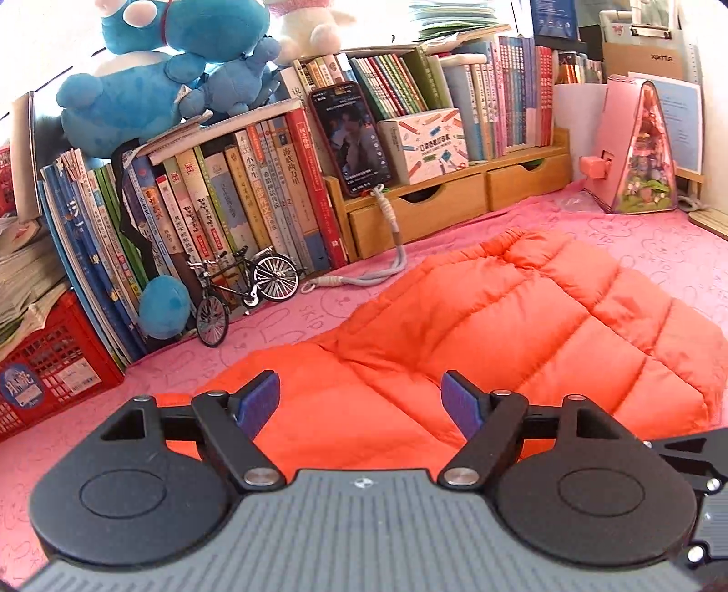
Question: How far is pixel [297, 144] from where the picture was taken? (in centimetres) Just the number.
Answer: 39.1

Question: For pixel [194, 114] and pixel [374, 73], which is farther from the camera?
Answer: pixel [374, 73]

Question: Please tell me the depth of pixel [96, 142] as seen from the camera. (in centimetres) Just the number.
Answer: 28.2

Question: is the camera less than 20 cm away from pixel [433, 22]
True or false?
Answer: False

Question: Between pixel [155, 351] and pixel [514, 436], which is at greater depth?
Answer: pixel [155, 351]

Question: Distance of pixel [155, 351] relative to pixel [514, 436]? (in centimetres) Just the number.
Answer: 44.5

